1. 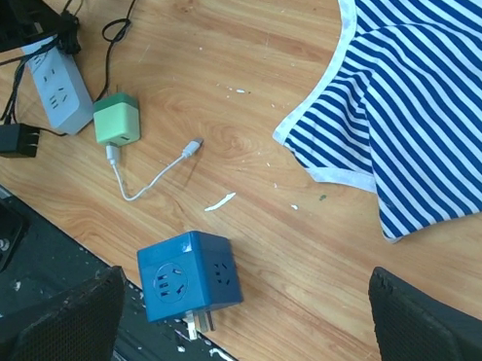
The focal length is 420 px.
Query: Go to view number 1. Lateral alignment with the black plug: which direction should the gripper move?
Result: Left.
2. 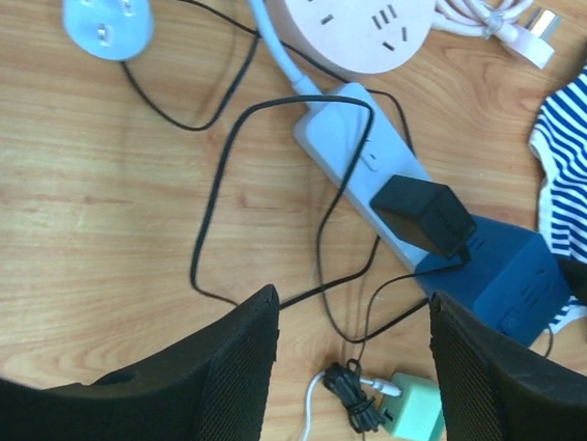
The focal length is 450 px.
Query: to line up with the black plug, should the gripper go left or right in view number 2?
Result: Right.
